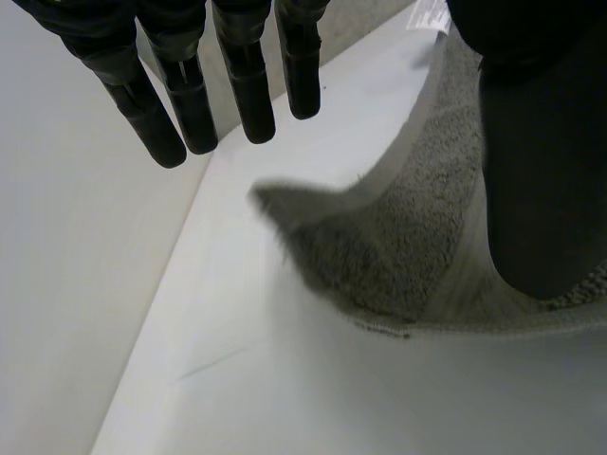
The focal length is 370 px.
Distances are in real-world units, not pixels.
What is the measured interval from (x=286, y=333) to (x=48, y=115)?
1.224 ft

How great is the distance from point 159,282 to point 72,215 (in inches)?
4.32

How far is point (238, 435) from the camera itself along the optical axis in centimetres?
19.0

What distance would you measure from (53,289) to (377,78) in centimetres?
38.7

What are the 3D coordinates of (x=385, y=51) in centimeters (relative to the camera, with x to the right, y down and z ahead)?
(10.4, -23.1, 47.7)

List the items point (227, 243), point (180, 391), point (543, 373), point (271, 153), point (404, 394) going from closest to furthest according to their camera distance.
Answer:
point (543, 373) < point (404, 394) < point (180, 391) < point (227, 243) < point (271, 153)

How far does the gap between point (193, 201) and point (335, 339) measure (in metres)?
0.387

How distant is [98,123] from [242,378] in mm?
389

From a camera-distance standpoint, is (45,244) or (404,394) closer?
(404,394)

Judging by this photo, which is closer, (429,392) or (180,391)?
(429,392)

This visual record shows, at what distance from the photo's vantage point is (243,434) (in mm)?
188

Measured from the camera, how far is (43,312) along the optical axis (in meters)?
0.305

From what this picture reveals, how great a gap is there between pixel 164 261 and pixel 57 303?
12.9cm

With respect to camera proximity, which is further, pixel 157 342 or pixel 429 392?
pixel 157 342

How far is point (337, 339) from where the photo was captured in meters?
0.192

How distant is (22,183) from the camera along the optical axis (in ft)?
1.123

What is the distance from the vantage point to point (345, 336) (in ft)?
0.622

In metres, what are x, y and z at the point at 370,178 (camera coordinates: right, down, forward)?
(0.047, -0.037, 0.266)

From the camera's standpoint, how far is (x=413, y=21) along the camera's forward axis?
505 mm

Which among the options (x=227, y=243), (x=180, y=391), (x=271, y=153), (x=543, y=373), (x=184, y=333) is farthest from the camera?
(x=271, y=153)

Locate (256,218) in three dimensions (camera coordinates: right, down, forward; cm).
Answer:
(-4.4, -1.1, 34.6)

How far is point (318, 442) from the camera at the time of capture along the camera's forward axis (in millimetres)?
160

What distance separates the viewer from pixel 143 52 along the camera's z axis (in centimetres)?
61.6
